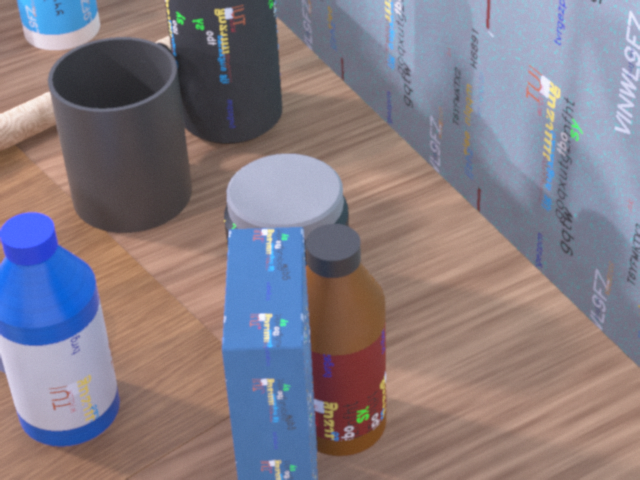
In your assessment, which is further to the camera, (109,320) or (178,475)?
(109,320)

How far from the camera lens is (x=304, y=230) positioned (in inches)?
33.48

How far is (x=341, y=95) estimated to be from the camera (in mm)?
1104

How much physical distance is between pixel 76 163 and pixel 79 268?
183 mm

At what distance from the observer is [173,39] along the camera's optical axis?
1.015m

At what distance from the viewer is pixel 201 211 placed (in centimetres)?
100.5

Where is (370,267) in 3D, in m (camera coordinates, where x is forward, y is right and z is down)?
(0.954, 0.035, 0.019)

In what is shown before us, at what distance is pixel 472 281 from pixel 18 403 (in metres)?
0.312

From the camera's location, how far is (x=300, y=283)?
67.7cm

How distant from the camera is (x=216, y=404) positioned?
86.5cm

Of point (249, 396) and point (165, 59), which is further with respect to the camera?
point (165, 59)

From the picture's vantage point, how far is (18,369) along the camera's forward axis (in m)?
0.804

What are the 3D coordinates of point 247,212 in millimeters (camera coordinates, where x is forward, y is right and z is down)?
(857, -45, -17)

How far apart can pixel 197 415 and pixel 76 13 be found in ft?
1.433

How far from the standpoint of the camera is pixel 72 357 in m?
0.798

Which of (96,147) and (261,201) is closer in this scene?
(261,201)

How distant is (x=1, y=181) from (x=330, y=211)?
30.6cm
